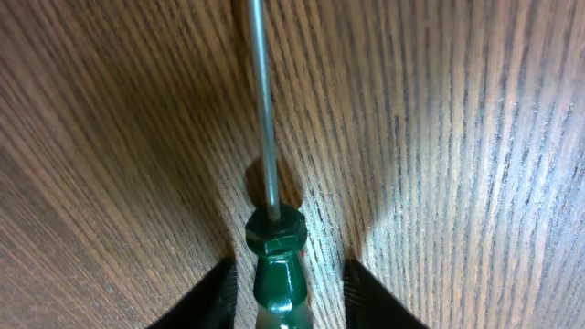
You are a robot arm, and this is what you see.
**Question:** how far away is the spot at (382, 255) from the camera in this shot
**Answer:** 9.5 centimeters

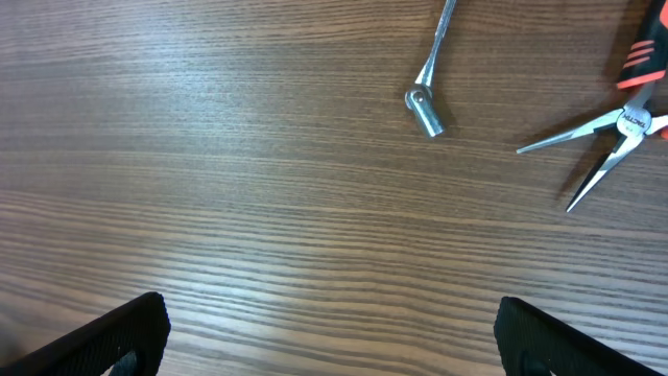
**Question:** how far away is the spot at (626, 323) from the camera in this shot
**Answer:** 21.5 centimeters

